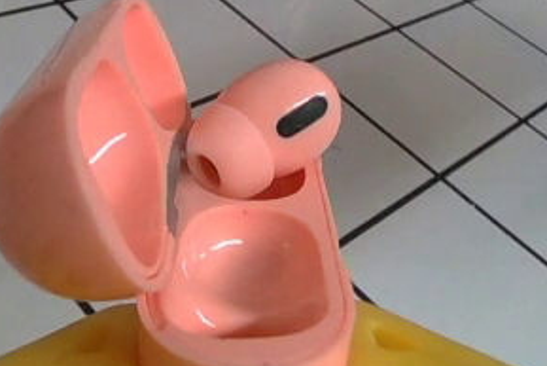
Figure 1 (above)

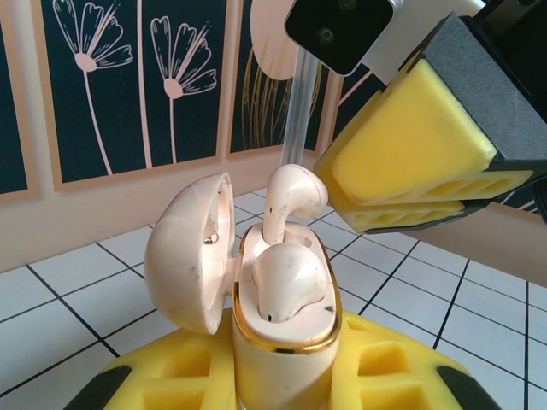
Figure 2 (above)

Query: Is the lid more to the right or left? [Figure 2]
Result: left
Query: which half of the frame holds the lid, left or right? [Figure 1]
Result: left
